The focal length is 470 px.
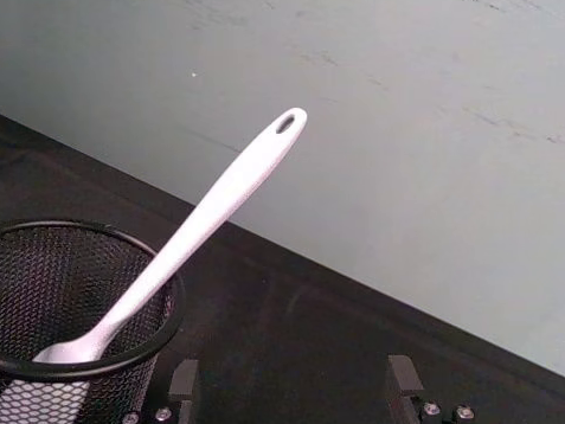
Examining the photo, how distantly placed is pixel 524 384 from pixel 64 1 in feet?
2.67

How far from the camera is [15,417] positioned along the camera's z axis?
0.529ft

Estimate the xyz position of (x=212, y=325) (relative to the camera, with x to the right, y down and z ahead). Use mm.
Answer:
(-51, 82, 337)

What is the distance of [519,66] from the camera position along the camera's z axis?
59.8 centimetres

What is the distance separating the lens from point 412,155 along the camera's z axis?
27.07 inches

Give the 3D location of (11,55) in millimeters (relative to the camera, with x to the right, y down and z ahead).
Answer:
(-491, -284, 810)

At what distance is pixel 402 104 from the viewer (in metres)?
0.66

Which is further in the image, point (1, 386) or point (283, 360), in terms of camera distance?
point (283, 360)

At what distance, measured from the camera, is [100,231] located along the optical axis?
210mm

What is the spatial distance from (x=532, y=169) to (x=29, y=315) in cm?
64.1

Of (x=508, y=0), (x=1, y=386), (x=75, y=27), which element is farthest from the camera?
(x=75, y=27)

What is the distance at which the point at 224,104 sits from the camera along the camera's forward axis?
2.418 feet

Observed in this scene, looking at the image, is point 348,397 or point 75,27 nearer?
point 348,397

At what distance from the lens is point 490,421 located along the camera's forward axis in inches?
13.68

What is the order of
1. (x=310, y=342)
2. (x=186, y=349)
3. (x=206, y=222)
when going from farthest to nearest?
1. (x=310, y=342)
2. (x=186, y=349)
3. (x=206, y=222)

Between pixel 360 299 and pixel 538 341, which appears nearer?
pixel 360 299

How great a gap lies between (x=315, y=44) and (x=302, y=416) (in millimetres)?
514

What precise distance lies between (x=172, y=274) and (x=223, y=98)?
1.883 feet

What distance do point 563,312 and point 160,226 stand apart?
63.1 cm

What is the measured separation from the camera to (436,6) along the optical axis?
0.59 meters

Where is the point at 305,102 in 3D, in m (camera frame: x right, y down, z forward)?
(0.033, -0.165, 0.699)

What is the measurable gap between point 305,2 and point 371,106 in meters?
0.17

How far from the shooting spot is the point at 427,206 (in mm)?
715
